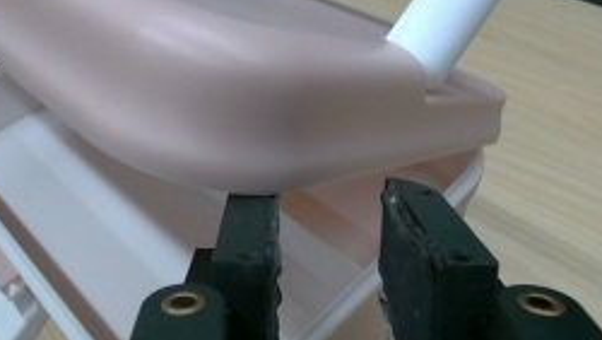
Can you tell if the spot at pixel 593,198 is more than 0.6 meters away from the camera? Reply YES or NO. Answer: NO
How much distance separates the camera from the spot at pixel 157,203? Answer: Roughly 0.223 meters
Find the distance between the spot at pixel 251,273 and the camera. Answer: Roughly 0.073 meters
Which one's nearer, the spot at pixel 136,102 or the spot at pixel 523,244? Answer: The spot at pixel 136,102
